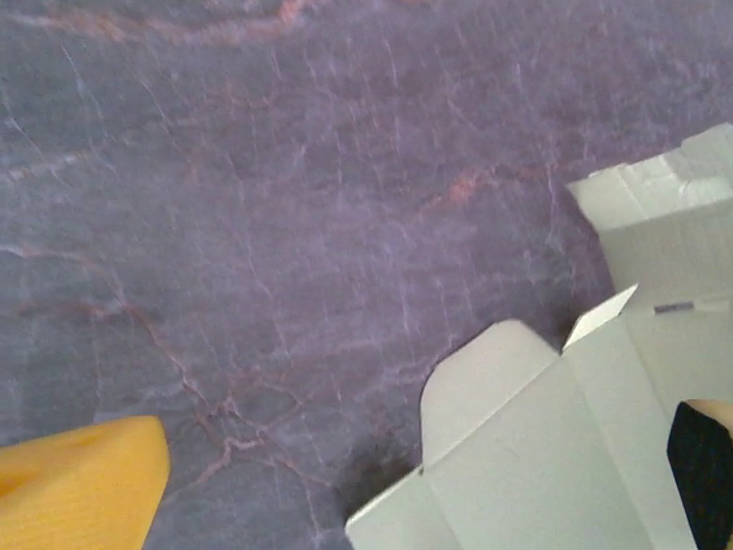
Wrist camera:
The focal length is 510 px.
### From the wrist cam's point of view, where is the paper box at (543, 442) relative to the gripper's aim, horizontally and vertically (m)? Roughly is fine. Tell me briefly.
Adjust 0.07 metres right and 0.14 metres down.

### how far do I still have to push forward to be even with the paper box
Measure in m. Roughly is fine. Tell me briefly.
Approx. 0.12 metres.

